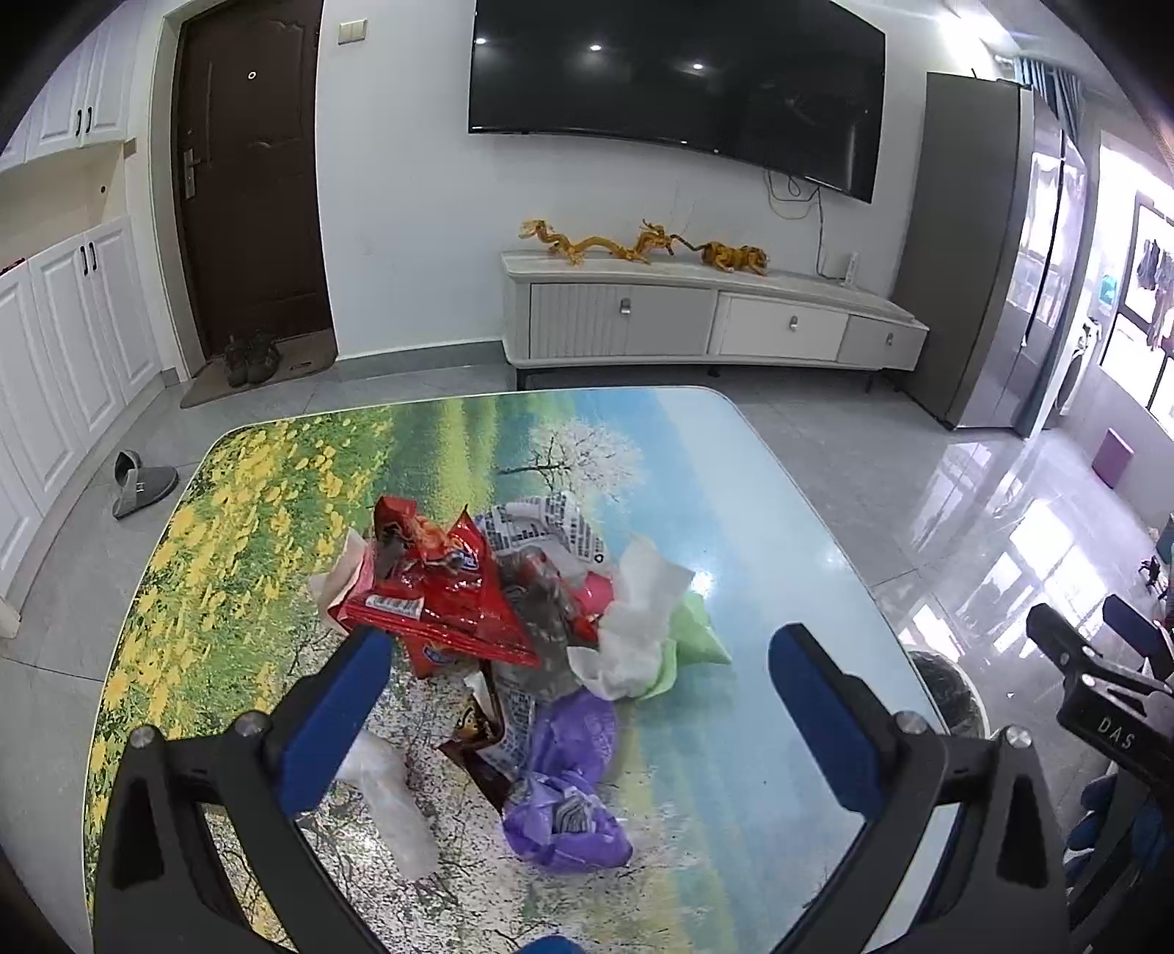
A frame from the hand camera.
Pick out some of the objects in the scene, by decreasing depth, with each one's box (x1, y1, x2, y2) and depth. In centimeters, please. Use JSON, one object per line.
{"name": "white TV cabinet", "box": [502, 251, 927, 390], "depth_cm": 121.4}
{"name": "green plastic wrapper", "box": [637, 590, 732, 699], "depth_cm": 21.9}
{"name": "white crumpled tissue", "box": [567, 535, 694, 701], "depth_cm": 19.2}
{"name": "red snack bag", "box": [339, 511, 539, 677], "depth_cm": 19.1}
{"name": "clear plastic bag", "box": [336, 729, 438, 881], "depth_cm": 18.4}
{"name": "purple plastic wrapper", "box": [503, 689, 632, 873], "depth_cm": 13.9}

